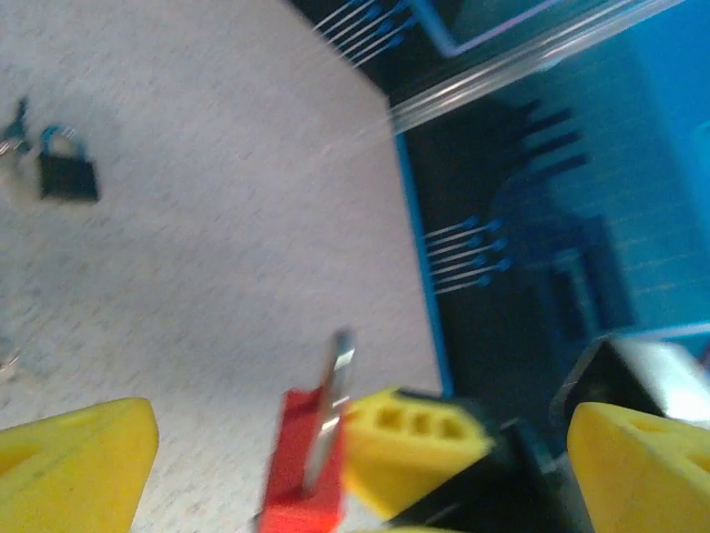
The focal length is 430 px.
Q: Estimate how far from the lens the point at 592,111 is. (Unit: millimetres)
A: 700 millimetres
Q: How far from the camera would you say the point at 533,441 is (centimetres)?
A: 17.4 centimetres
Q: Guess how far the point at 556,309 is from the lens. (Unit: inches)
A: 27.0 inches
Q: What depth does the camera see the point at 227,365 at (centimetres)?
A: 34.9 centimetres
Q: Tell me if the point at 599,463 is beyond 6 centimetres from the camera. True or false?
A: true
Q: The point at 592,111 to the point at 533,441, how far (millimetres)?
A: 695 millimetres
